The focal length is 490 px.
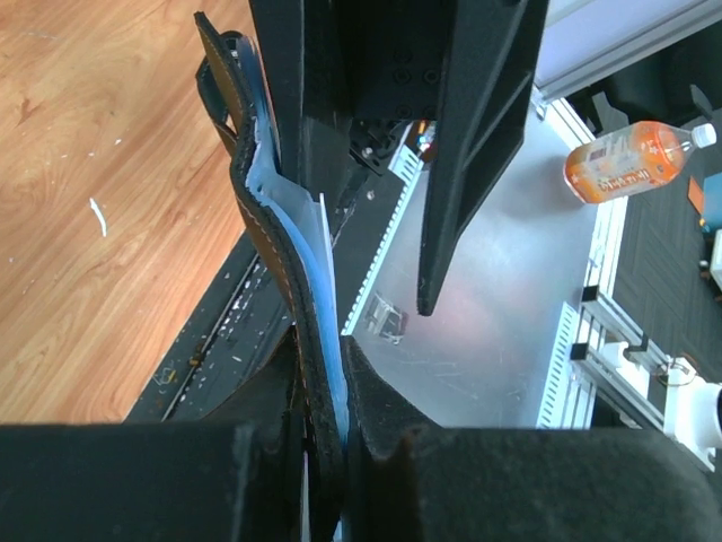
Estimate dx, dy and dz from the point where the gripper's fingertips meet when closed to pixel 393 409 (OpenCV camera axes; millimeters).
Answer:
(16, 4, -63)

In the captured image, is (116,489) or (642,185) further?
(642,185)

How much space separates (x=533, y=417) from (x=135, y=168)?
60.0 centimetres

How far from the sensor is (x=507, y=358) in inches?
26.96

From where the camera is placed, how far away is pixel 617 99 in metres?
2.139

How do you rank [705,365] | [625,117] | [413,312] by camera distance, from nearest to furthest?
[413,312] → [625,117] → [705,365]

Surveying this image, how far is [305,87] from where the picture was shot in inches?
4.97

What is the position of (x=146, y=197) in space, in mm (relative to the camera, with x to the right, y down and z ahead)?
(-191, -66, 420)

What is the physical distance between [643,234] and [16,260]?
3.404 metres

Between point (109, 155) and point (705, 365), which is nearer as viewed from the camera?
point (109, 155)

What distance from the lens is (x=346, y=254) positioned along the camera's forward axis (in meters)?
0.544

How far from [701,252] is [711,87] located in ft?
6.136

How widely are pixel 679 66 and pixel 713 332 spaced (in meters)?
2.094

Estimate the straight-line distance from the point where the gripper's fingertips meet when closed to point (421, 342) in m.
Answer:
0.453

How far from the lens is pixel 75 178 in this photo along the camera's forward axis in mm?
387

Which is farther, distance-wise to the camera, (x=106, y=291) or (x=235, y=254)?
(x=235, y=254)

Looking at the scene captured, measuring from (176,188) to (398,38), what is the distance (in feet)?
1.103

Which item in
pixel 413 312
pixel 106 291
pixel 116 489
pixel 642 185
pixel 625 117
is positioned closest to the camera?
pixel 116 489

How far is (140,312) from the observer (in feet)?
1.315

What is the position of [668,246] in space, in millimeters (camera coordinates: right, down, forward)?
(2003, -158, 3303)

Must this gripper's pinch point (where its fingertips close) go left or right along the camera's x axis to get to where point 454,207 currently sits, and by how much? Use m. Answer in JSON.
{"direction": "right", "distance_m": 0.034}

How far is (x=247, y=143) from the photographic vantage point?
0.398ft

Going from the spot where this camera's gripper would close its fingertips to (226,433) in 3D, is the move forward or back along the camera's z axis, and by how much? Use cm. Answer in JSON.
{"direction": "back", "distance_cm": 11.1}

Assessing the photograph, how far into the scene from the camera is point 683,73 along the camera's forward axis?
2.238 meters

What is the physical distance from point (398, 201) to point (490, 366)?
0.252m

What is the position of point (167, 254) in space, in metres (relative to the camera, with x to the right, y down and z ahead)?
(-0.173, -0.015, 0.424)

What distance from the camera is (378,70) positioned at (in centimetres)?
16.7
